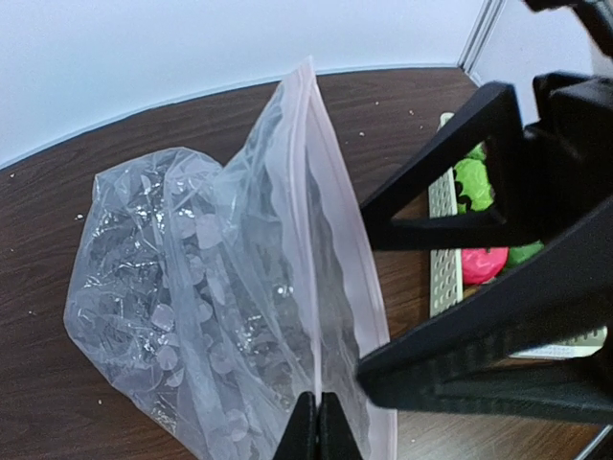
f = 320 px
Straight-line distance, the surface at (233, 57) to the surface at (126, 12): 189 mm.
The photo places the surface at (39, 164) at a depth of 382 mm.
The vector from the surface at (578, 128) to the surface at (39, 164) has a length of 616 mm.
From the viewpoint of this photo, the surface at (233, 57) is 455 mm away.
Between the surface at (147, 80) and the surface at (126, 12), the one that comes first in depth is the surface at (126, 12).
From the lens, the surface at (548, 82) is about 89 mm away.
The z-distance from the camera to the surface at (157, 430) is 248 mm.
